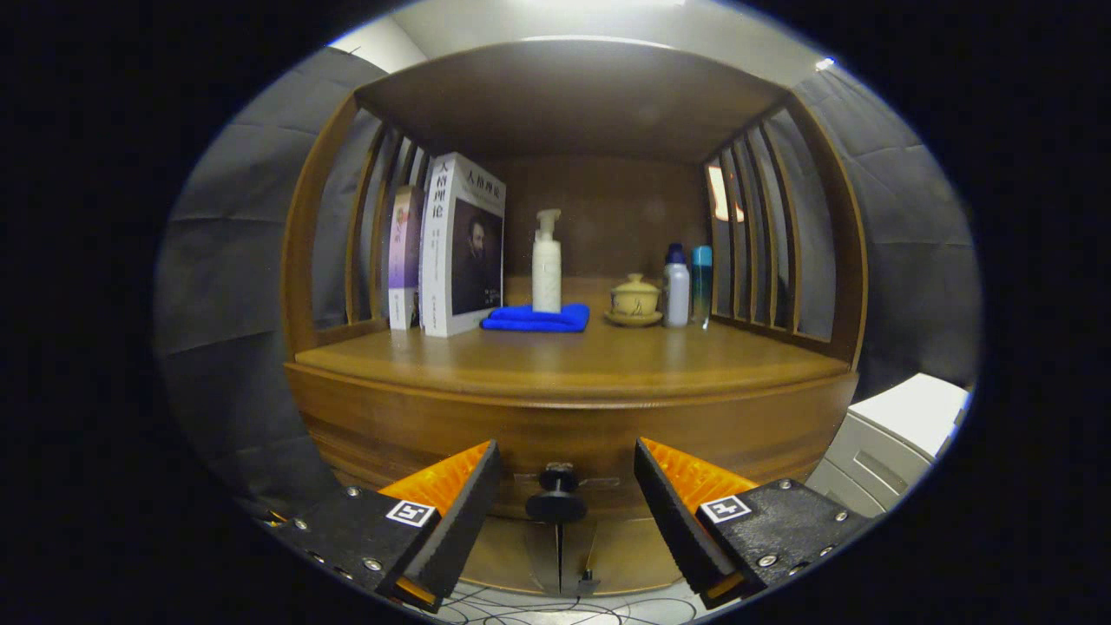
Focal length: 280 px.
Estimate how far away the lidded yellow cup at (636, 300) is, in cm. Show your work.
Physical span ≈ 7.2 cm
Opposite edges: (610, 300), (660, 300)
Span in the image = 660 - 610 = 50 px
Depth = focal length · physical span / span in the image = 280 · 7.2 / 50 = 40.3 cm
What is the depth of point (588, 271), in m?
0.503
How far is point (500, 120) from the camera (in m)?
0.322
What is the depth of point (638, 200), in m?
0.476
